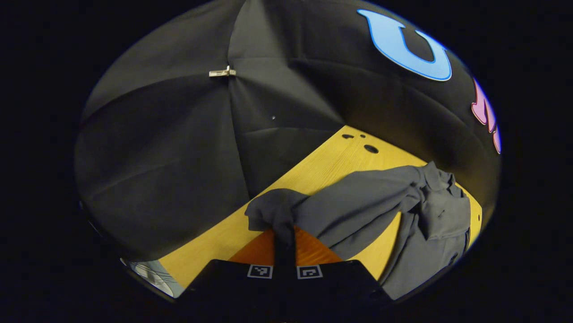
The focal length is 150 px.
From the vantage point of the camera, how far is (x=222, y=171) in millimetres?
539

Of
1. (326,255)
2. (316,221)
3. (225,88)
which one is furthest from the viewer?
(225,88)

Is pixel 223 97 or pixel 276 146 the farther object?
pixel 276 146

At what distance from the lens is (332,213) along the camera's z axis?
0.202 metres

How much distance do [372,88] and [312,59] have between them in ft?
0.791

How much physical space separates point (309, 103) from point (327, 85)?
110mm

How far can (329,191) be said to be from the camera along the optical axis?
0.243 metres

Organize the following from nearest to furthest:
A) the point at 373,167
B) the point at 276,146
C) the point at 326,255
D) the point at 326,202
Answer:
1. the point at 326,255
2. the point at 326,202
3. the point at 373,167
4. the point at 276,146

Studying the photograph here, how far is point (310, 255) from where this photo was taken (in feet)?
0.280

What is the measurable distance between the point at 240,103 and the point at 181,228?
0.692 meters

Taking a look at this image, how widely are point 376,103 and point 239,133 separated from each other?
0.517 m

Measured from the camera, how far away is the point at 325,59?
1.173ft

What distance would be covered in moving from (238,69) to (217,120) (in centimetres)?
22.9

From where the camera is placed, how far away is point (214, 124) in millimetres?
445

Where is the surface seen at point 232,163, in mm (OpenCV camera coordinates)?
(-218, -5, 547)

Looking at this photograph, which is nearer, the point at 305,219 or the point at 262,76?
the point at 305,219

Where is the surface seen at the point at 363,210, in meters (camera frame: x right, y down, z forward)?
(0.129, 0.086, 0.204)

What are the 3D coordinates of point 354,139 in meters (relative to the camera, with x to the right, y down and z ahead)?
(0.251, -0.107, 0.477)

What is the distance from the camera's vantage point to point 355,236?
0.551ft

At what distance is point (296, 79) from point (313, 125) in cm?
22.9

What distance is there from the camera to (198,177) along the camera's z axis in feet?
1.597

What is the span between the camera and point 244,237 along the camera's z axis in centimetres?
17.4

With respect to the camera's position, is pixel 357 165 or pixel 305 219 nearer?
pixel 305 219
